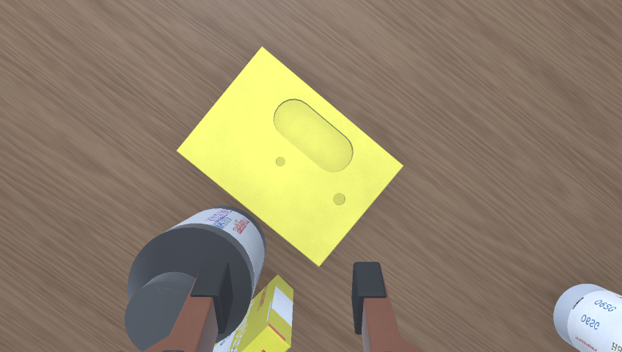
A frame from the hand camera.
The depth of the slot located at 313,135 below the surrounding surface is 0.7 centimetres.
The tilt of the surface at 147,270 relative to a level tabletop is 56 deg.
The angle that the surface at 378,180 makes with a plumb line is 90 deg.
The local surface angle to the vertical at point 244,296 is 35 deg.
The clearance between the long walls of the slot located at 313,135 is 2.6 centimetres.
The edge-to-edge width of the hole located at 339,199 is 0.8 centimetres.
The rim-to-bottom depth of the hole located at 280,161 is 0.4 centimetres.
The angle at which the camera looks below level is 87 deg.
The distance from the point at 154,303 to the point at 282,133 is 14.2 centimetres.
